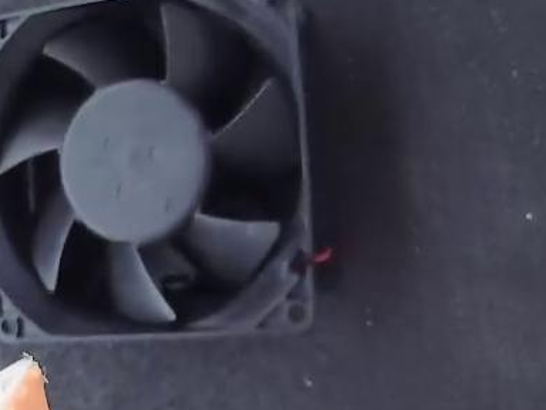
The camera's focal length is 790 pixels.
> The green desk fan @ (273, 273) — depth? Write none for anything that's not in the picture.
none
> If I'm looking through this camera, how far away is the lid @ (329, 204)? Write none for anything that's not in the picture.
none
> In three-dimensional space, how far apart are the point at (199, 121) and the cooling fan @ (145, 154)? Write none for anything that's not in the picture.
Straight-line distance, the point at (199, 121) to the cooling fan @ (145, 154): 1.7 centimetres.
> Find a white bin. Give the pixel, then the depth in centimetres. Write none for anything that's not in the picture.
none
